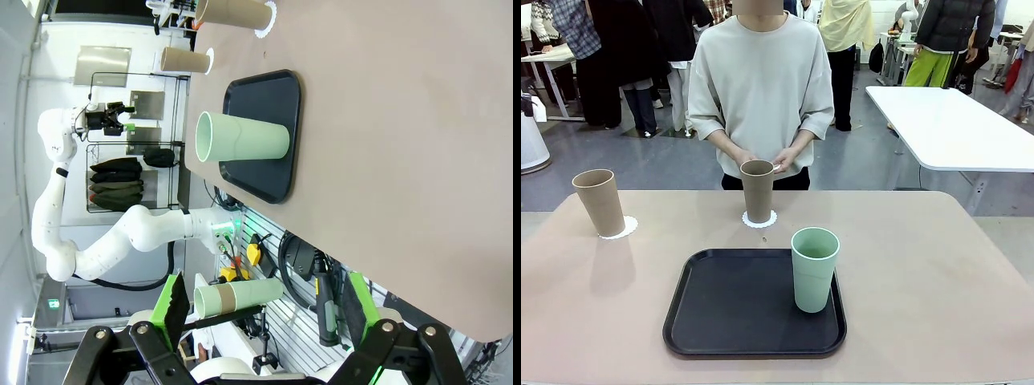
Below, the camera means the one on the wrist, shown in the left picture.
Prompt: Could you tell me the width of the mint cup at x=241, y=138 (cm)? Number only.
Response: 7.3

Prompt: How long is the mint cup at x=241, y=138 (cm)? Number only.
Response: 17.4

